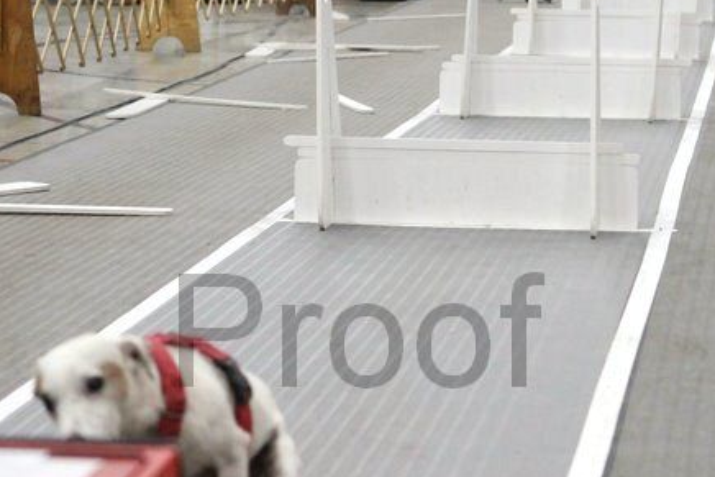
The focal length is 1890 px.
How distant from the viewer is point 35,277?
5.11 metres

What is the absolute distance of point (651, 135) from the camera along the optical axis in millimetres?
7732

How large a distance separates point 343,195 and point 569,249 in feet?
2.52

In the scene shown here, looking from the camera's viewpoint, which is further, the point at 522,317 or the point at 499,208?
the point at 499,208

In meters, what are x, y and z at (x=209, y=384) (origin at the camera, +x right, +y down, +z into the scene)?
(-0.21, 0.21, 2.69)

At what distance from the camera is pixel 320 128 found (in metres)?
5.72

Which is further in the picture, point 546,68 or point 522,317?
point 546,68

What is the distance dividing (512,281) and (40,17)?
28.6 feet

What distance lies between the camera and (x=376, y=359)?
14.1 feet

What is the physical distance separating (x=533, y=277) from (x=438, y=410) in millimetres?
1297

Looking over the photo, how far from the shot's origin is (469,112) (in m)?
8.19

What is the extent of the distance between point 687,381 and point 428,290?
1.04m

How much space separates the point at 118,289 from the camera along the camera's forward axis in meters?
4.96

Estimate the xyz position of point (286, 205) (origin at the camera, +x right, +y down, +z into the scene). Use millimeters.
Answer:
(-236, -108, 6229)

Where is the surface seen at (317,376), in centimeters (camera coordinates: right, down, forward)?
(-9, 30, 415)

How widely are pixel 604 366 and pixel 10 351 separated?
1.35 m

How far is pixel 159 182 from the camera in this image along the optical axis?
265 inches

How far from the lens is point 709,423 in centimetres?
380

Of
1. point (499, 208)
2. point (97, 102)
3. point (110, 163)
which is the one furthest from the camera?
point (97, 102)

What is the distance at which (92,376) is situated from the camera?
2.49 metres

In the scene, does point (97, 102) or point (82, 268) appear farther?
point (97, 102)

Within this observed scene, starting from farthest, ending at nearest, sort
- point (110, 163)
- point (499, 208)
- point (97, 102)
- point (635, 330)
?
point (97, 102) → point (110, 163) → point (499, 208) → point (635, 330)

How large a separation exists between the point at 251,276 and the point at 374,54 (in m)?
5.84
